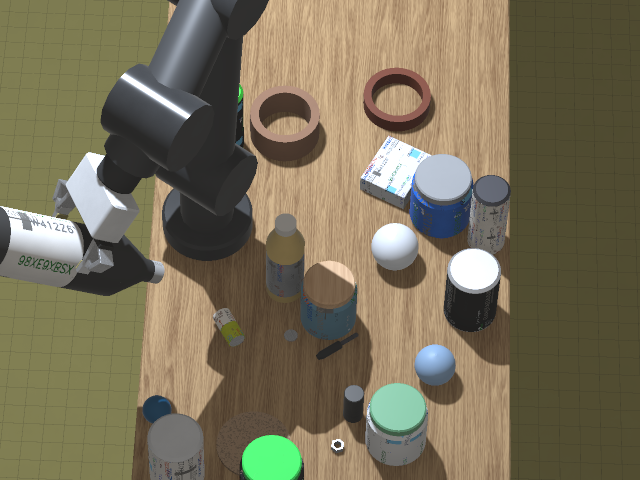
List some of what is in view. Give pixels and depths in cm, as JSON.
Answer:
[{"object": "jar", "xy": [441, 196], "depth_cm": 406.5}]

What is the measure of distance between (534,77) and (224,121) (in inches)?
57.87

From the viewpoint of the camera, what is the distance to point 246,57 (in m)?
4.31

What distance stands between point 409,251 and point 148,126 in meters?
0.58

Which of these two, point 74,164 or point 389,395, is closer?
point 389,395

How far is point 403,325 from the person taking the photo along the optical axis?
13.330ft

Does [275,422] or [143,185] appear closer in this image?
[275,422]

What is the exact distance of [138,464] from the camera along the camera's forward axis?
393.5 cm

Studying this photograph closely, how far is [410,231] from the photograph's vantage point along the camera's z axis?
13.389 feet

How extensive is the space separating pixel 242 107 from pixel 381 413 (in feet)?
1.74

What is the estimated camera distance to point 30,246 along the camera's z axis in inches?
145.46

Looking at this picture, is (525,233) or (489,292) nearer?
(489,292)

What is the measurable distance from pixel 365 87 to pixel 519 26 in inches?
44.44

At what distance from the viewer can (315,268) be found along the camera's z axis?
157.41 inches

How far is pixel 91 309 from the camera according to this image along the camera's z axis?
4.98m

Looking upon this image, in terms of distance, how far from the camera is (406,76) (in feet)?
14.02

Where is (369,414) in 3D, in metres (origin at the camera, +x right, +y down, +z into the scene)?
(0.067, 0.234, 3.893)

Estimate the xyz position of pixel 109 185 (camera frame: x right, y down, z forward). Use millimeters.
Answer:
(-269, -70, 3698)
